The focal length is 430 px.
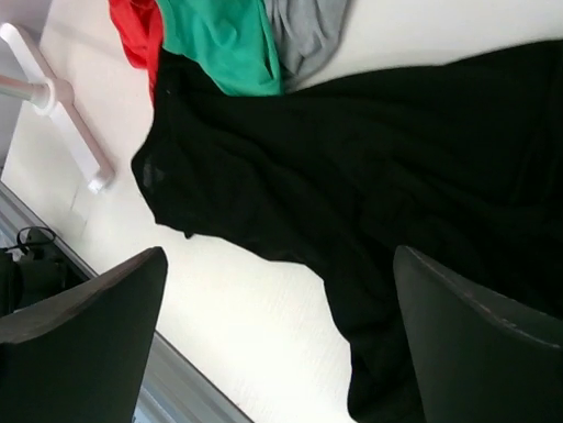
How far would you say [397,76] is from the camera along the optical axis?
1.130ft

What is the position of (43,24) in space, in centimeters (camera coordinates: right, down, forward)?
(-40.0, -31.3, 70.9)

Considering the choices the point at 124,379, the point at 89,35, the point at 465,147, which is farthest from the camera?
the point at 89,35

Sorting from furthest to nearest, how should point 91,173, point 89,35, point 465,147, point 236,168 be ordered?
point 89,35, point 91,173, point 236,168, point 465,147

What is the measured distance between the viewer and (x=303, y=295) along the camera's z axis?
39.2cm

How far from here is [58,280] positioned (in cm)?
55.6

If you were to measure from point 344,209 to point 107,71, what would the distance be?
0.40 metres

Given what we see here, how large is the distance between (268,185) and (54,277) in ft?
1.13

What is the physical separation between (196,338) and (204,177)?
17.5 centimetres

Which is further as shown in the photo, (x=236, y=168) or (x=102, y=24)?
(x=102, y=24)

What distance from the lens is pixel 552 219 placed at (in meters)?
0.28

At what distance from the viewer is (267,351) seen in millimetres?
411

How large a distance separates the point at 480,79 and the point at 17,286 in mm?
539

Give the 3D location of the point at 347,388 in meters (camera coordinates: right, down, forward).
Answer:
(0.056, 0.151, 0.366)

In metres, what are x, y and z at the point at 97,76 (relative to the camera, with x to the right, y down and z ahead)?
(-0.251, -0.184, 0.578)

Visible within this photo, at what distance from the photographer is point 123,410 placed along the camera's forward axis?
0.370ft

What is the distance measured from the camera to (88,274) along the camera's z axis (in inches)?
22.07

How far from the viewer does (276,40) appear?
382 mm

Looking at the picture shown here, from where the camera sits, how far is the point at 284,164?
0.39 meters

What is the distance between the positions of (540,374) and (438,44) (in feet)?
1.06

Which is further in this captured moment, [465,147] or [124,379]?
[465,147]

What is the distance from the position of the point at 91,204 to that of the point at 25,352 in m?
0.54

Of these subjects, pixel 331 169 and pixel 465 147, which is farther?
pixel 331 169
